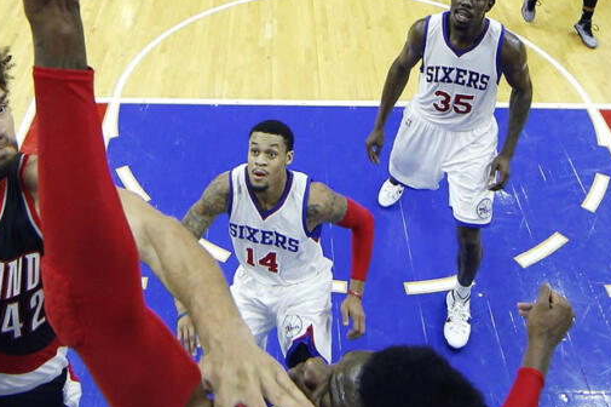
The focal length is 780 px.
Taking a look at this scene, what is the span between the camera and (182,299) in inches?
65.7

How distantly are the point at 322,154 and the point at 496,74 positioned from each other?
155cm

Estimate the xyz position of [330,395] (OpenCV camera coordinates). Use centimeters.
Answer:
(4, 35, 148)

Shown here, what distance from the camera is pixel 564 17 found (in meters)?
7.52

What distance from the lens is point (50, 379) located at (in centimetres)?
270

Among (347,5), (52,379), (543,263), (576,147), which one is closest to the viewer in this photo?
(52,379)

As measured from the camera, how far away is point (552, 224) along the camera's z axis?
5173 mm

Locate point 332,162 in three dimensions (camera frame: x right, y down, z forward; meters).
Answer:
(0.17, -0.29, 5.55)

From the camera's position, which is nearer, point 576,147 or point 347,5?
point 576,147

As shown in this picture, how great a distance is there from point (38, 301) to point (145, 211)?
2.07 feet

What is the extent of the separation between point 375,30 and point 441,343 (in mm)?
3643

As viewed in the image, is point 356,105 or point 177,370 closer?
point 177,370

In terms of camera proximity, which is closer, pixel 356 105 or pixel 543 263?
pixel 543 263

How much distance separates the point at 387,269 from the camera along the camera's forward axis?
4.79m

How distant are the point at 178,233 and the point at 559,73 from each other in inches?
215

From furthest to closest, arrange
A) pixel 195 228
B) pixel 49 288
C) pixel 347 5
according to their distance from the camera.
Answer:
pixel 347 5
pixel 195 228
pixel 49 288

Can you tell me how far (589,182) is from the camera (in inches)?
218

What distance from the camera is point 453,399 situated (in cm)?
144

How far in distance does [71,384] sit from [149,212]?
4.09 ft

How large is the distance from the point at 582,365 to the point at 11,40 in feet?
17.2

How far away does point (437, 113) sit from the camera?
4.67 metres

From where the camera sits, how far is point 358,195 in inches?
209

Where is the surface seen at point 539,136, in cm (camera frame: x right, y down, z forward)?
(169, -50, 594)
